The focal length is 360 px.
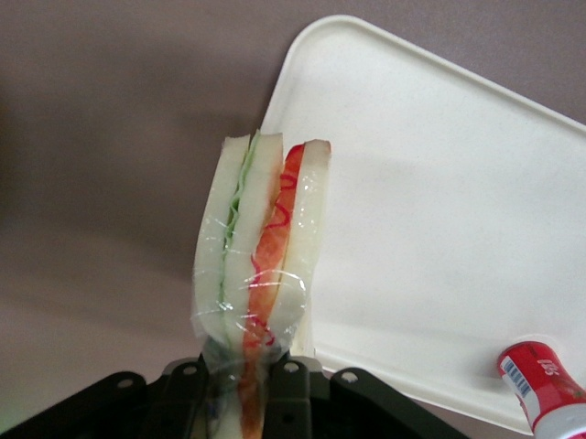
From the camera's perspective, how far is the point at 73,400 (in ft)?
0.312

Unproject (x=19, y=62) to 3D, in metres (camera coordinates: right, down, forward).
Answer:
(-0.188, -0.110, 0.241)

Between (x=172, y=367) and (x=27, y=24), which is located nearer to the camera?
(x=172, y=367)

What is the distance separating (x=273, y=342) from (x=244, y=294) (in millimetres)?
19

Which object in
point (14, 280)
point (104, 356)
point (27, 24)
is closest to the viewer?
point (27, 24)

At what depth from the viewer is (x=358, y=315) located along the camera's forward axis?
1.025 feet

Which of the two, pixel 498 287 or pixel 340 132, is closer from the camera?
pixel 340 132

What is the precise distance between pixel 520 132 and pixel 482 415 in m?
0.284

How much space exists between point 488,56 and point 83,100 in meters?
0.275

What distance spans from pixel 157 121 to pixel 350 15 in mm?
149

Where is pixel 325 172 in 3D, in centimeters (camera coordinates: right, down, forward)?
(1.3, -2.2, 14.8)

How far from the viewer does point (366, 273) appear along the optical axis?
0.966ft

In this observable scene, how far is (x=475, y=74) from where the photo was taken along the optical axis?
23.0cm

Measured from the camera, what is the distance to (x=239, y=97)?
0.244 meters

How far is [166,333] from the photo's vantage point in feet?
1.104

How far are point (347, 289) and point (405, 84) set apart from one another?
16.5 cm

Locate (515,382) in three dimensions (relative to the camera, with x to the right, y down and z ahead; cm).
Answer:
(18.5, 13.3, 29.6)

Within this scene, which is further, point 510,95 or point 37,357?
point 37,357

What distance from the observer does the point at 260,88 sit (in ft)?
0.790

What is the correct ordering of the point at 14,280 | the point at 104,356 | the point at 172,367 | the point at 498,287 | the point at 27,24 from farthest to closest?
the point at 104,356 > the point at 14,280 > the point at 498,287 > the point at 27,24 > the point at 172,367

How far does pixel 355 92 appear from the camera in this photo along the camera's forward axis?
23.6 cm

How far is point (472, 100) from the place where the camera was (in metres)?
0.235

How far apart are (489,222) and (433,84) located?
4.50 inches
